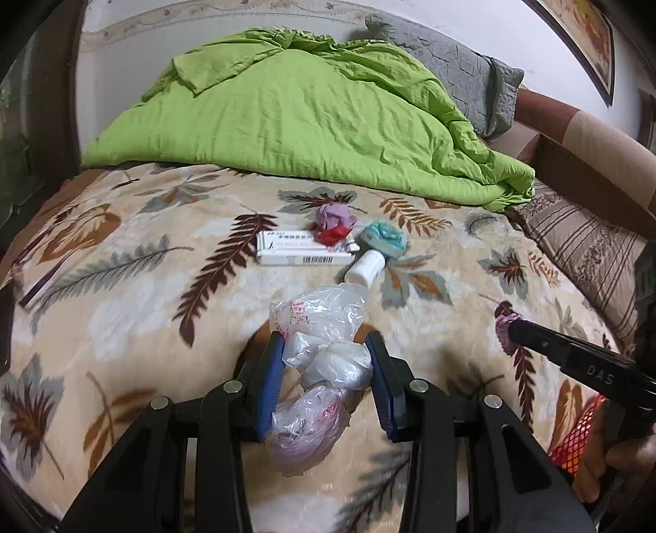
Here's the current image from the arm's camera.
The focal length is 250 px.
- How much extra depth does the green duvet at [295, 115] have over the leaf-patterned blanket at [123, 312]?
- 29.9 centimetres
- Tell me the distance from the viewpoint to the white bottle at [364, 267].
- 26.9 centimetres
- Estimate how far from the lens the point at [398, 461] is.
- 14.2 centimetres
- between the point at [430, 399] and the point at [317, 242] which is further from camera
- the point at [317, 242]
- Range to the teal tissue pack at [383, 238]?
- 30.2 centimetres
